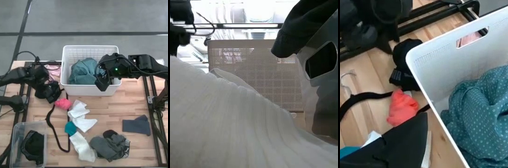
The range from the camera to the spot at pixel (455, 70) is 0.45 m.
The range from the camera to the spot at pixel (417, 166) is 0.09 m.
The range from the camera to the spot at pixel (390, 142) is 0.07 m.
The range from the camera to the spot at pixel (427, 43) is 0.35 m.
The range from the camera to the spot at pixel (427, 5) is 0.70 m.
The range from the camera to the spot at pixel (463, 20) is 0.66 m.
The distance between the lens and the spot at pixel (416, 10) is 0.69 m.
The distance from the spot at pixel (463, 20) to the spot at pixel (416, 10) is 0.17 m.
